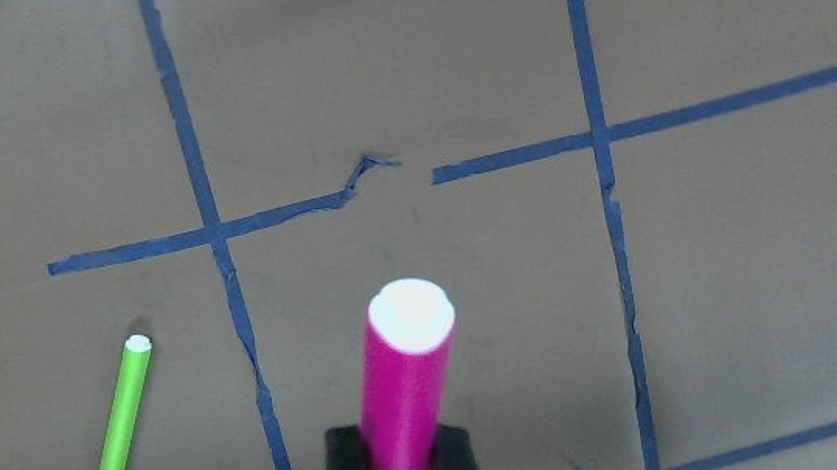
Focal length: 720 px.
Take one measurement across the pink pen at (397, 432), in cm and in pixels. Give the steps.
Physical size ≈ 1.4 cm
Edge pixels: (362, 430), (433, 436)
Size in pixels = sqrt((433 - 362)^2 + (436 - 430)^2) = 71 px
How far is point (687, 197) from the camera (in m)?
0.45
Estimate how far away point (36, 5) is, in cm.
39.8
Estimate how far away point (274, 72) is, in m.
0.41
